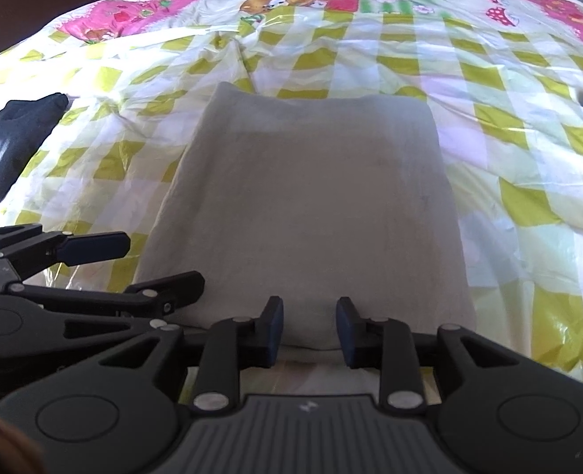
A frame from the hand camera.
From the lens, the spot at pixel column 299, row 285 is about 7.0 in away.
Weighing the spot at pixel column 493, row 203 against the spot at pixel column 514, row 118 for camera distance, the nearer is the spot at pixel column 493, row 203.
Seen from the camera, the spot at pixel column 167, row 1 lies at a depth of 34.8 in.
